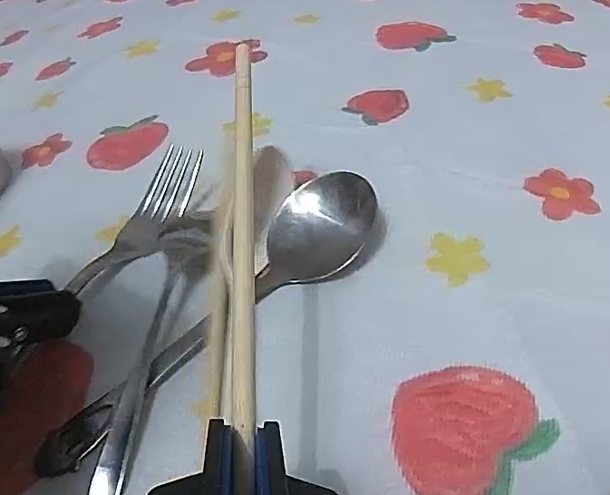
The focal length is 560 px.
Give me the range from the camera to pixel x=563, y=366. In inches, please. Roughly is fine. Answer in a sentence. Looking through the camera, pixel x=563, y=366 is about 7 in away.
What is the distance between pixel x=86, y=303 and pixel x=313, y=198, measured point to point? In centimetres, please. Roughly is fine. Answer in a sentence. The distance separating pixel x=86, y=303 and pixel x=313, y=198 is roughly 10 cm.
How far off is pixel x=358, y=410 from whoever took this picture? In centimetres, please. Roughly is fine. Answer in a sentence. The z-distance from the camera to pixel x=358, y=410 is 17 cm.
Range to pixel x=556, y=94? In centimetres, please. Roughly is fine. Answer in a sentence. The distance from the camera to pixel x=556, y=94 is 29 cm.
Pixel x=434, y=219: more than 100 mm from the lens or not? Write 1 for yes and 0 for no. 1
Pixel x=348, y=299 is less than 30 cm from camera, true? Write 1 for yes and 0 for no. 1
